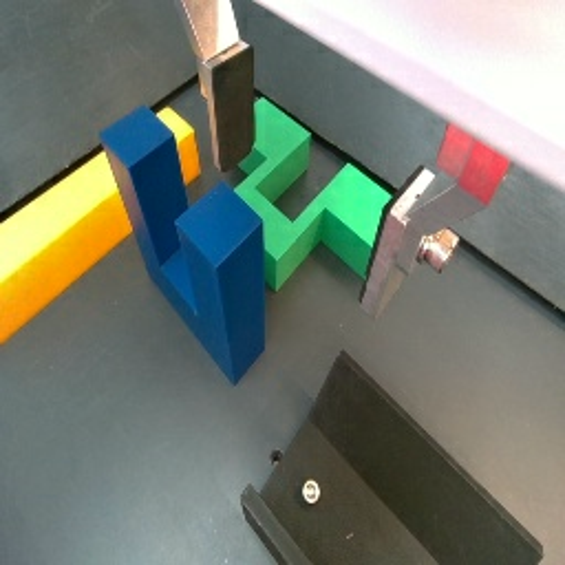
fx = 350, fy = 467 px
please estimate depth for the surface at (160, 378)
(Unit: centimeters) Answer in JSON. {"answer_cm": 23.4}
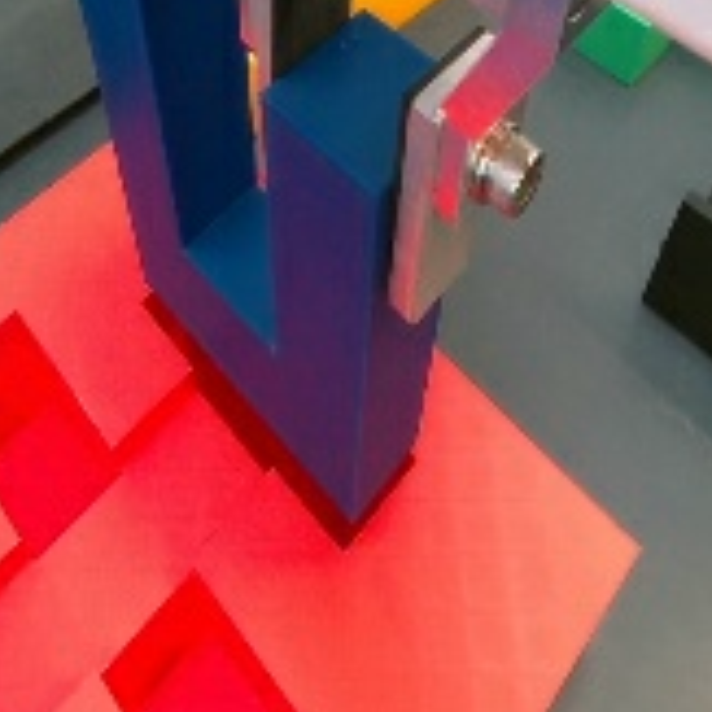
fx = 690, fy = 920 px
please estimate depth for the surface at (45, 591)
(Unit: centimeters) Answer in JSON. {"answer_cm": 20.5}
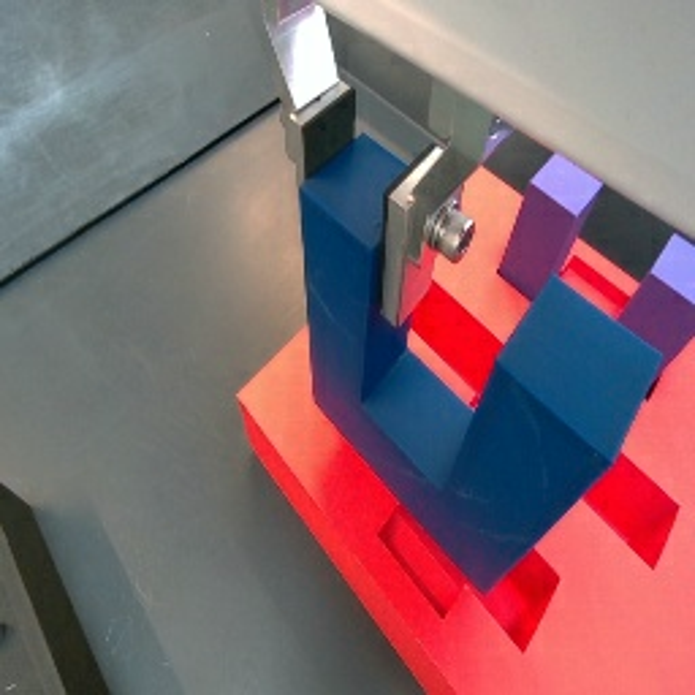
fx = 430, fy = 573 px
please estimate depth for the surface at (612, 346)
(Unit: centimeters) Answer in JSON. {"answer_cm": 10.7}
